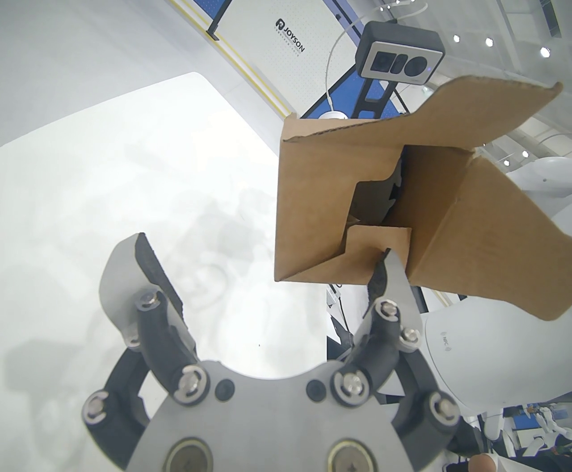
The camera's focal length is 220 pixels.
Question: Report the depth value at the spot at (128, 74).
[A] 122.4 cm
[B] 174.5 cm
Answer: A

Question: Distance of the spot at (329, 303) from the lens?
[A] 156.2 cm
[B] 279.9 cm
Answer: A

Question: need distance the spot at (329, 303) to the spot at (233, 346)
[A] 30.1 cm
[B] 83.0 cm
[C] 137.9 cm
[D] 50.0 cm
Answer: C

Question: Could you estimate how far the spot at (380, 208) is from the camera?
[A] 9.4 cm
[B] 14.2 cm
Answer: B

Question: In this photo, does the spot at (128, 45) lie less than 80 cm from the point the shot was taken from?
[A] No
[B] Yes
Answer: A

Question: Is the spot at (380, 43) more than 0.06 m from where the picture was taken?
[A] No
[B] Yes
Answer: B

